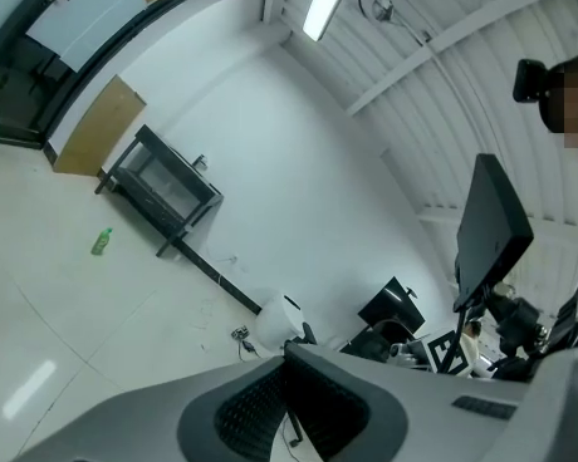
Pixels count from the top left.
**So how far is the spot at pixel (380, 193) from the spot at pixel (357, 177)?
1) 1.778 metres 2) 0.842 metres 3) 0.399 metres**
3

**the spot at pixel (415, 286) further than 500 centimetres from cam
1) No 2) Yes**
1

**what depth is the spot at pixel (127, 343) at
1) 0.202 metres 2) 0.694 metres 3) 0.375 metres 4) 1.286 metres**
2

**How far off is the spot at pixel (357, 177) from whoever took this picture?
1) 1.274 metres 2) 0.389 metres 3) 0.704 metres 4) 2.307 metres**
4

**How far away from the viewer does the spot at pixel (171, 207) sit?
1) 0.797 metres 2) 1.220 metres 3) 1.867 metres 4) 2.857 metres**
3

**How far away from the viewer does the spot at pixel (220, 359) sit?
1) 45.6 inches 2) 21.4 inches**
1

